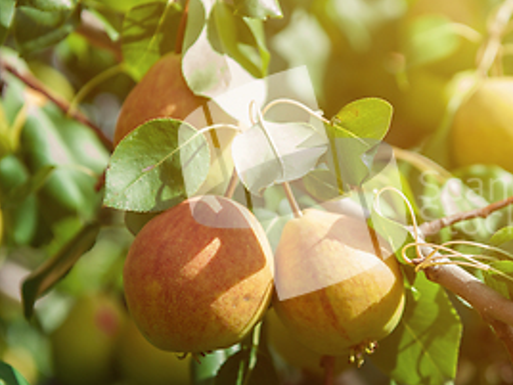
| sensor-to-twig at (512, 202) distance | 44.1 centimetres |
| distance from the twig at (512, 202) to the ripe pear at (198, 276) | 14.5 centimetres |
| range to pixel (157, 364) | 65.1 centimetres |
